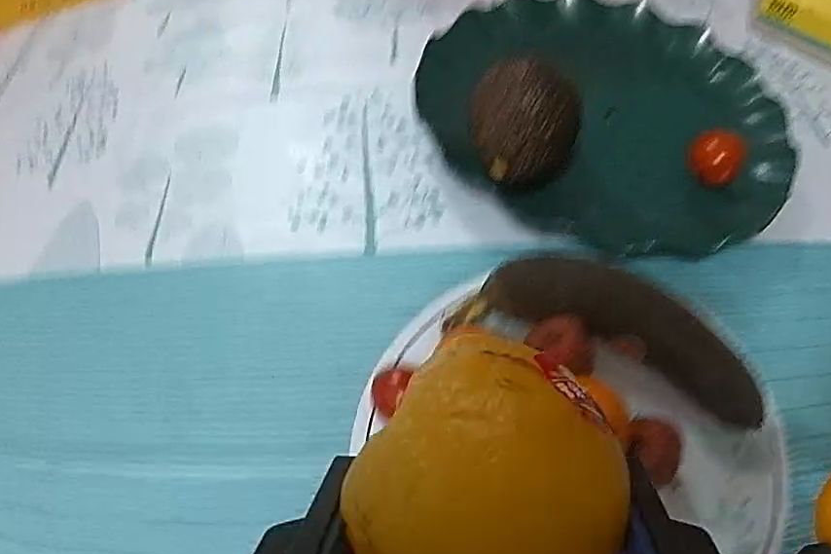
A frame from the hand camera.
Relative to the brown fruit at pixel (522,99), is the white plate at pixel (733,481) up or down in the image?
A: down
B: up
A
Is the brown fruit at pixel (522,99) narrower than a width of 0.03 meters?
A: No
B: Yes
A
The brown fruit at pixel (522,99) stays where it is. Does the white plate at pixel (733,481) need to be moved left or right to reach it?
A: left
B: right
A
